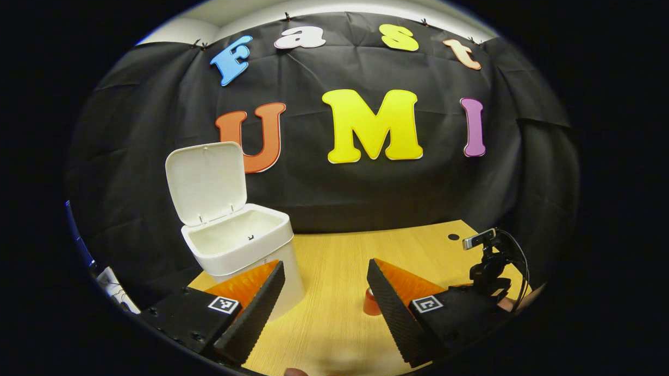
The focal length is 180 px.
How far does the bin at column 244, row 247 lie from the point of view of this shot?
About 22.5cm
I want to know how far the can at column 370, row 304 is from the camera.
About 29.7cm
depth of the spot at column 300, row 137
About 57.8cm
Pick the farther one: the spot at column 385, row 187 or the spot at column 224, row 255.
The spot at column 385, row 187
